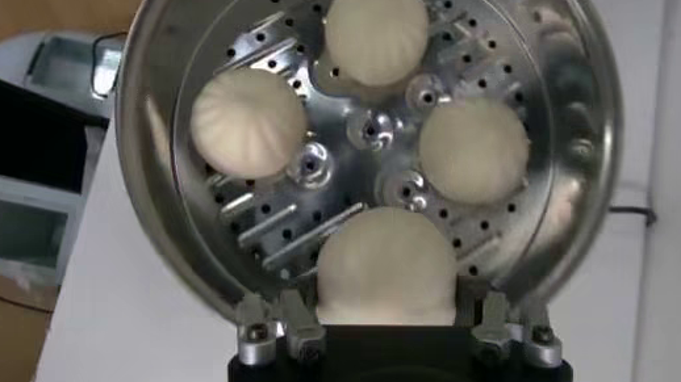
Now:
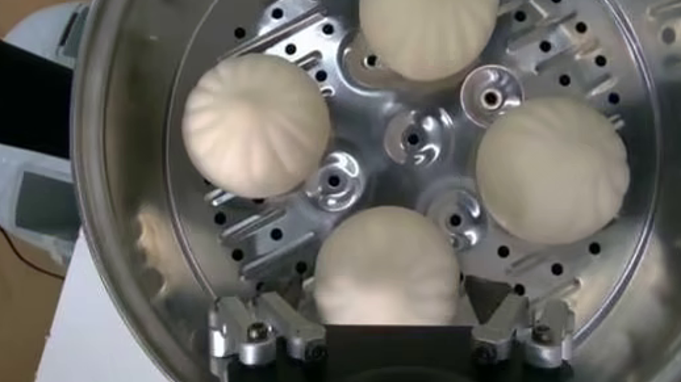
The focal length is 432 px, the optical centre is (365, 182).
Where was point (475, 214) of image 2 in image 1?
[420, 185]
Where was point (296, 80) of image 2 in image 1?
[281, 86]
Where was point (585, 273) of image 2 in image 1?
[506, 227]
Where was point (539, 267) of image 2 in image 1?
[471, 224]
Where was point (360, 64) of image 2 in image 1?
[327, 75]
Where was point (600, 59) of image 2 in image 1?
[507, 68]
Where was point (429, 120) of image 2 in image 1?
[382, 115]
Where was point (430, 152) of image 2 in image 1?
[385, 139]
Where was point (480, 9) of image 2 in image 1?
[416, 32]
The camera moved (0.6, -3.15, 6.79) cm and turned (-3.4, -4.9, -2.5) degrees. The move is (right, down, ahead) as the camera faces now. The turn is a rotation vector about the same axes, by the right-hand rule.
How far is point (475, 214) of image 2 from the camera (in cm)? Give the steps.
Match in image 1: (420, 185)
Lens distortion: small
Corrected for the turn = (420, 185) rotated by (3.4, 4.9, 2.5) degrees = (459, 162)
Shift in y = 162 - 214 = -52 px
Pixels from centre = 162 - 182 = -20 px
Depth = (focal length × move down - pixels from centre × move ahead) / shift = (432 × (-3.15) - (-20) × 6.79) / (-52) = (-1360.8 - (-135.8)) / (-52) = -1225 / (-52) = 23.6 cm
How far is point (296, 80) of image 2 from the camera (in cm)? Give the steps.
Match in image 1: (281, 86)
Lens distortion: small
Corrected for the turn = (281, 86) rotated by (3.4, 4.9, 2.5) degrees = (323, 57)
Shift in x = 323 - 296 = 27 px
Pixels from centre = 323 - 365 = -42 px
Depth = (focal length × move right - pixels from centre × move ahead) / shift = (432 × 0.6 - (-42) × 6.79) / 27 = (259.2 - (-285.18)) / 27 = 544.38 / 27 = 20.2 cm
